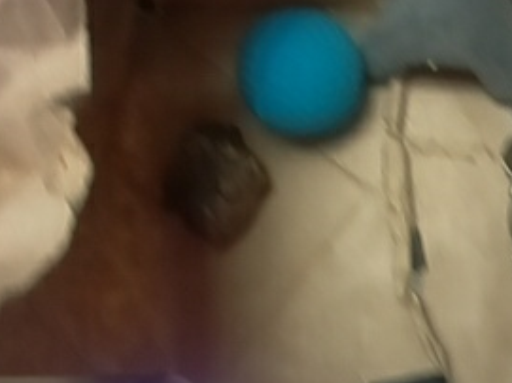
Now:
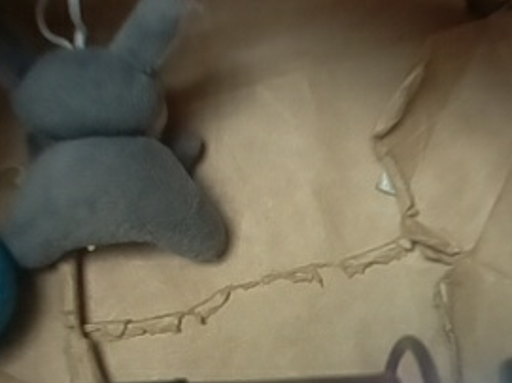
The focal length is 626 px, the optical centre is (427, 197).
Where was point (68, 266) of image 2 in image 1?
[398, 85]
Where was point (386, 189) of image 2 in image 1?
out of view
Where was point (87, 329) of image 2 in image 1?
[403, 140]
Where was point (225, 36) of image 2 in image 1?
out of view
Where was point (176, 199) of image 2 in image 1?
[508, 39]
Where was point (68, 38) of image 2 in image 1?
out of view
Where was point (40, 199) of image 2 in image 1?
[404, 14]
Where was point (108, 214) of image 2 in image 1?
[456, 37]
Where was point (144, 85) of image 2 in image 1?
out of view
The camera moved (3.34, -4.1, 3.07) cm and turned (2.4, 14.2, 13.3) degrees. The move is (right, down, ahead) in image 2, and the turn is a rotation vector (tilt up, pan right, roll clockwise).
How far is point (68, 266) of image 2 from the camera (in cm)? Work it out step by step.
In image 1: (398, 85)
Lens distortion: too large to triangulate
Estimated depth ≈ 17.8 cm
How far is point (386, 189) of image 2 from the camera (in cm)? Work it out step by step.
In image 1: out of view, so can't triangulate
Estimated depth ≈ 20.3 cm
